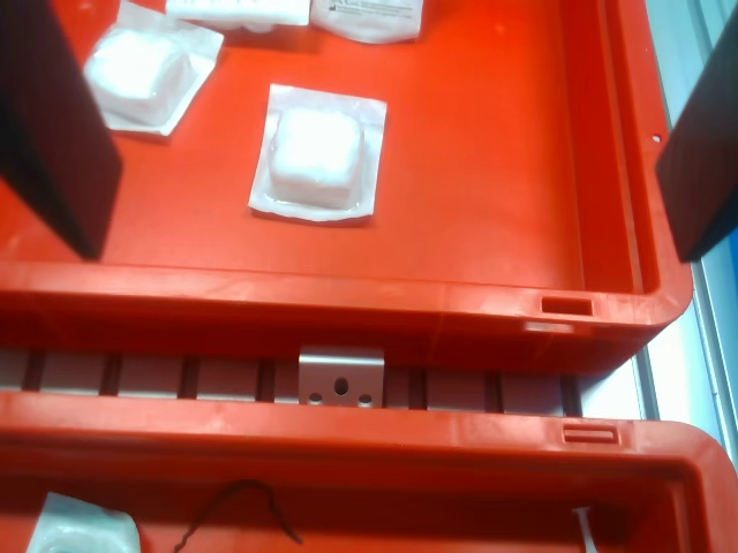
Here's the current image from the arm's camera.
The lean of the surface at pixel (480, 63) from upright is 90°.
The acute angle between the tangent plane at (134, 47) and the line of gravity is 80°.
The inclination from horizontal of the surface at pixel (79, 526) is 6°.
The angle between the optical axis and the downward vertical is 25°.
